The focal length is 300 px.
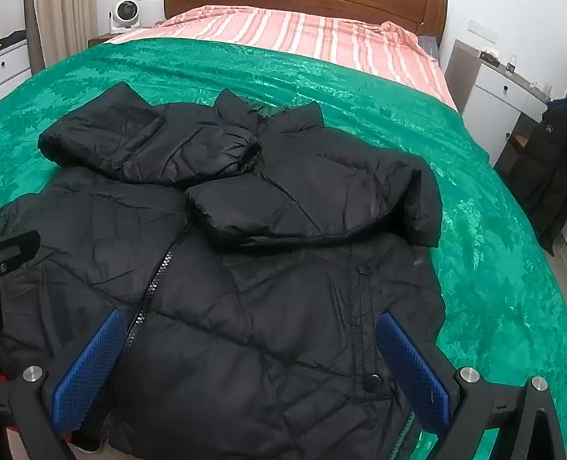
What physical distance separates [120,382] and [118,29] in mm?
2285

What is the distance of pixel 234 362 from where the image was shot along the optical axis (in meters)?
0.206

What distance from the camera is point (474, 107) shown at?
133.3 cm

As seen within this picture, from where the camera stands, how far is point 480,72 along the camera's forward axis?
3.891 ft

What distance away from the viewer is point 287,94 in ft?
2.240

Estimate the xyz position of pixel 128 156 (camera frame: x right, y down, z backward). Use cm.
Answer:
(-22.1, -10.6, -37.5)

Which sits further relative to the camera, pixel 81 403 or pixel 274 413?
pixel 274 413

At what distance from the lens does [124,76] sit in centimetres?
65.5

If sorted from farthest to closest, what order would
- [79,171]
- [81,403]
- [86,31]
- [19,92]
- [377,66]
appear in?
1. [86,31]
2. [377,66]
3. [19,92]
4. [79,171]
5. [81,403]

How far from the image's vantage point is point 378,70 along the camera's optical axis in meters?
1.160

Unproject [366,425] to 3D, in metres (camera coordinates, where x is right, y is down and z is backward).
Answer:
(0.071, 0.157, -0.194)

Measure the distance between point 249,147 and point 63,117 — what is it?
0.296m

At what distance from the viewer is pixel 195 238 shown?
11.10 inches

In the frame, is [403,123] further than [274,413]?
Yes

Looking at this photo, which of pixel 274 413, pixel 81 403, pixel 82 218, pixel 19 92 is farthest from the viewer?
pixel 19 92

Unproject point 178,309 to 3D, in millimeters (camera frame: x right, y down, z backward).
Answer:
(-84, 66, -223)

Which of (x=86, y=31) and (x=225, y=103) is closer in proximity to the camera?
(x=225, y=103)

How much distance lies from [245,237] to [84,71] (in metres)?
0.866

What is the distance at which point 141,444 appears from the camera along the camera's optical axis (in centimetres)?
17.3

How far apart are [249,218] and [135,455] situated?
0.240m

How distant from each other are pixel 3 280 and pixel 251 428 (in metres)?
0.271

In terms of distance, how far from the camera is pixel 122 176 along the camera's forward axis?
1.144ft

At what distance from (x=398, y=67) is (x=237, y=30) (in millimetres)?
817
